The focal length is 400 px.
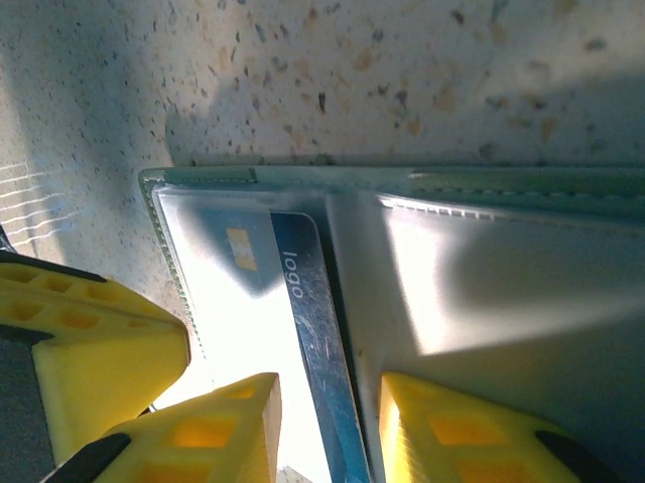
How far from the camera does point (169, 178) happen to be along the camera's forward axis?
0.12m

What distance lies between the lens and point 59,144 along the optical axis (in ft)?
0.66

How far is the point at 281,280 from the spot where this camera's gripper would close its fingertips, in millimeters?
29

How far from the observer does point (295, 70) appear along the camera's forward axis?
0.08 m

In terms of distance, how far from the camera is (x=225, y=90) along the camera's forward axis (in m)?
0.10

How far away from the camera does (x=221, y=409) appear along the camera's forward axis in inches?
2.83

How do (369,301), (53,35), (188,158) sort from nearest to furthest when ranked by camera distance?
(369,301)
(188,158)
(53,35)

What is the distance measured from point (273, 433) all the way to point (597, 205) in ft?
0.23

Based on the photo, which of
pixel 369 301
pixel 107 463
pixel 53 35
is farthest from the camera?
pixel 53 35

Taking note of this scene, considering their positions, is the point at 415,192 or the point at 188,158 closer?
the point at 415,192

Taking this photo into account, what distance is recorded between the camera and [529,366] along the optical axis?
64mm

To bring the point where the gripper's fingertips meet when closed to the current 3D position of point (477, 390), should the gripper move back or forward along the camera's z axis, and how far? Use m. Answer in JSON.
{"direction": "back", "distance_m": 0.020}

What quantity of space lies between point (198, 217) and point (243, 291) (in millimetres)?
24

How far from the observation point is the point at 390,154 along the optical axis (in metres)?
0.07

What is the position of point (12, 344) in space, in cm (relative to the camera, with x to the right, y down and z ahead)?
(-6.7, 2.1, 8.4)

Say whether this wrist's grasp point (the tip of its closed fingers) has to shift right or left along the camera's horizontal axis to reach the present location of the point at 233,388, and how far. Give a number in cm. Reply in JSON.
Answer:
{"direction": "left", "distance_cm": 2.0}

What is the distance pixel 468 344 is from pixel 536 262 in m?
0.02

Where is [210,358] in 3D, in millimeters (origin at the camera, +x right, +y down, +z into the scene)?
(-43, 43, 148)

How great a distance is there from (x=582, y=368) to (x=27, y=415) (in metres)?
0.11

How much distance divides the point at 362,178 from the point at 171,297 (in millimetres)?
132

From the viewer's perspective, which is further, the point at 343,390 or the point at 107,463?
the point at 343,390

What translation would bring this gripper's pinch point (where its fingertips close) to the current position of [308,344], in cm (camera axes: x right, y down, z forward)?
(-0.5, -1.0, 0.4)

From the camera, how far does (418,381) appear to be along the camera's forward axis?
3.22 inches

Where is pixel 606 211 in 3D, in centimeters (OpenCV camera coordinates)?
(3.6, -0.4, 5.0)

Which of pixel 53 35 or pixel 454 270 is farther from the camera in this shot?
pixel 53 35

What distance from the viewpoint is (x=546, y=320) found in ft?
0.19

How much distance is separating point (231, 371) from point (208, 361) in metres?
0.02
